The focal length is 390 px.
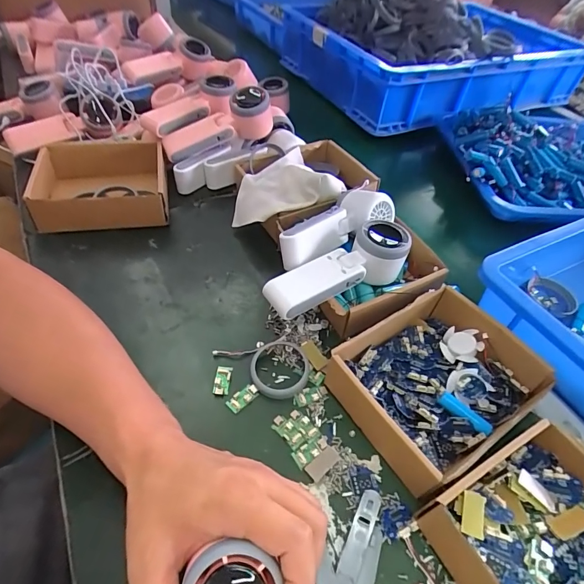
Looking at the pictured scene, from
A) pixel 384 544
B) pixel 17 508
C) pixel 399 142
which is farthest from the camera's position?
pixel 399 142

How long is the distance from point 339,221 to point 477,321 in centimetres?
18.4

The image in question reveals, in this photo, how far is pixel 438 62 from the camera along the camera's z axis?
2.215 ft

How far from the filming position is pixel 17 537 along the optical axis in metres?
0.388

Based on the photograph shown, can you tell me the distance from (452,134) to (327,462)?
2.046 ft

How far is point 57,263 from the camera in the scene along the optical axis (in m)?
0.462

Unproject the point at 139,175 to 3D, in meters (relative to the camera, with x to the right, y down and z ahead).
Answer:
(-0.219, -0.167, 0.557)

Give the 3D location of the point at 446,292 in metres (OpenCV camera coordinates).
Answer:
(0.168, 0.001, 0.421)

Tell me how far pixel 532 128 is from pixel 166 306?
0.640m

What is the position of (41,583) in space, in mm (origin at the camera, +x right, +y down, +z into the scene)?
(-240, 280, 371)

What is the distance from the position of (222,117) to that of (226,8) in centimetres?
77.6

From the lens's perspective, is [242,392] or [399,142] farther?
[399,142]

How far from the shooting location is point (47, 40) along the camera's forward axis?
2.594 feet

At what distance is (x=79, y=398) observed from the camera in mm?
296

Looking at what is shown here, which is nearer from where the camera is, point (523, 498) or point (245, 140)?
point (523, 498)

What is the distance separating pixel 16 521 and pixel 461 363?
0.485m

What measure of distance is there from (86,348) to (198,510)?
16.9 centimetres

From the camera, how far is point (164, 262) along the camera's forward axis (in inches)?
19.42

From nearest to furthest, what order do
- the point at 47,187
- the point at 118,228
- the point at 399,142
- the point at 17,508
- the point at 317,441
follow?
the point at 317,441 → the point at 17,508 → the point at 118,228 → the point at 47,187 → the point at 399,142

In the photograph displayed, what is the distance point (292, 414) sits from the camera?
363mm

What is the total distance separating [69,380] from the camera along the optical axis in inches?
11.97

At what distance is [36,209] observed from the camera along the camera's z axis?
18.21 inches

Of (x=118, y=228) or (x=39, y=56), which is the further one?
(x=39, y=56)
